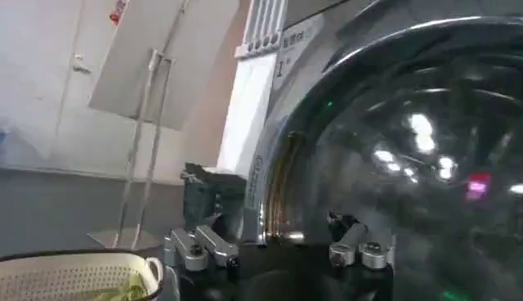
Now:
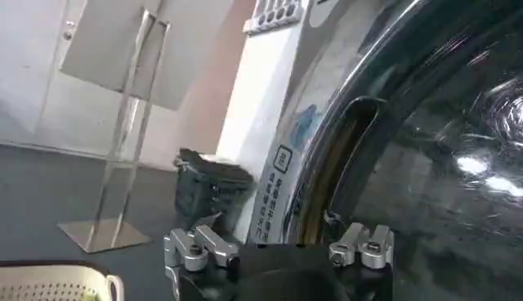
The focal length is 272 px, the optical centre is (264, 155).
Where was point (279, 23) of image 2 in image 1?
[266, 49]
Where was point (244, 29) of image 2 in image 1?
[236, 55]
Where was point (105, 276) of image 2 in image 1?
[145, 259]
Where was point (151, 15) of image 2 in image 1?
[159, 54]
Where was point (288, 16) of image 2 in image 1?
[272, 44]
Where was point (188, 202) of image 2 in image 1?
[195, 210]
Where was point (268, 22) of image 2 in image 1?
[256, 49]
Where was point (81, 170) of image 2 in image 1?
[94, 189]
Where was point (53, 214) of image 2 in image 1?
[80, 226]
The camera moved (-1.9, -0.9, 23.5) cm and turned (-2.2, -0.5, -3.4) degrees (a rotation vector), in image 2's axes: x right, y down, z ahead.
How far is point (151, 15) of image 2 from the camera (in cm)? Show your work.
Match in image 1: (159, 54)
Lens distortion: small
Without the rotation = (159, 54) rotated by (2.2, 0.5, 3.4) degrees = (167, 36)
Shift in y = 36 - 15 = 21 px
Pixels from centre = 36 - 155 = -119 px
Depth = (focal length · move down - pixels from centre · move ahead) / shift = (272 · (-0.9) - (-119) · 23.5) / 21 = (-244.8 - (-2796.5)) / 21 = 2551.7 / 21 = 121.5 cm
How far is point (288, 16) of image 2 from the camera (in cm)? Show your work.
Match in image 1: (272, 44)
Lens distortion: small
Without the rotation = (272, 44) rotated by (2.2, 0.5, 3.4) degrees = (282, 32)
Shift in y = 32 - 16 = 16 px
Pixels from centre = 32 - 155 = -123 px
Depth = (focal length · move down - pixels from centre · move ahead) / shift = (272 · (-0.9) - (-123) · 23.5) / 16 = (-244.8 - (-2890.5)) / 16 = 2645.7 / 16 = 165.4 cm
